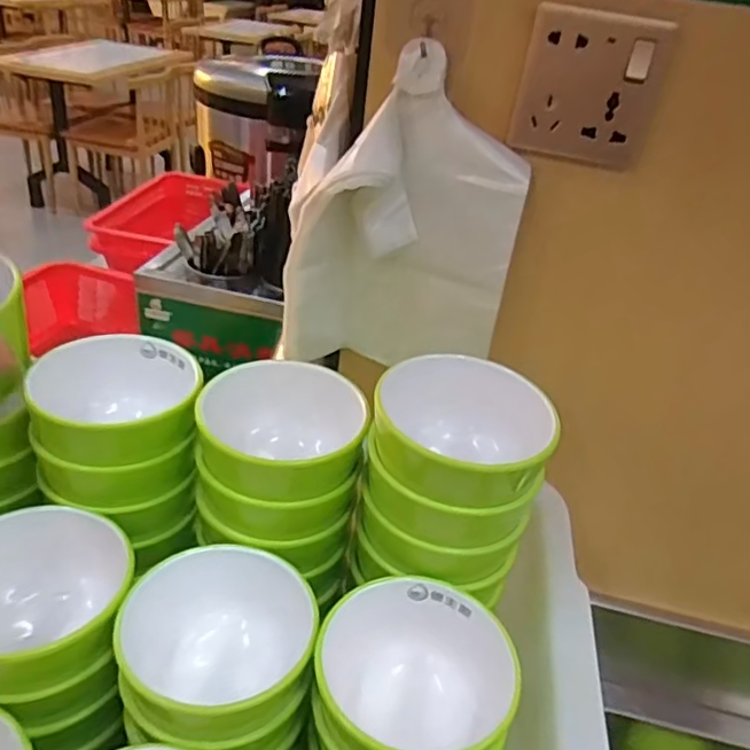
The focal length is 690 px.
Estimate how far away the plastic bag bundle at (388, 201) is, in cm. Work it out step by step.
Opposite edges: (439, 42), (363, 356)
Actual size ≈ 23.1 cm
Apparent size = √((439 − 363)² + (356 − 42)²) = 323 px
Depth = focal length × actual size ÷ apparent size = 690 × 23.1 ÷ 323 = 49.3 cm
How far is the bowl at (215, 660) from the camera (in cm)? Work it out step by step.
Opposite edges: (113, 645), (314, 645)
Actual size ≈ 11.7 cm
Apparent size = 314 − 113 = 201 px
Depth = focal length × actual size ÷ apparent size = 690 × 11.7 ÷ 201 = 40.2 cm
